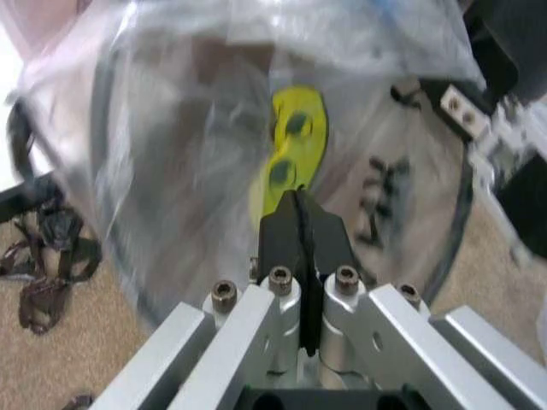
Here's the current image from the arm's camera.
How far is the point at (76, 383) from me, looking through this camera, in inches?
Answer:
Depth: 15.6 inches.
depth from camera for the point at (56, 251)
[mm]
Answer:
Roughly 440 millimetres from the viewpoint.
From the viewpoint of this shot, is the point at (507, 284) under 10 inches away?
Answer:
no
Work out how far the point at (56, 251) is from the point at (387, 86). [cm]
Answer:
50.6 centimetres
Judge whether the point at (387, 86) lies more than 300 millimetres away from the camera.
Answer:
no
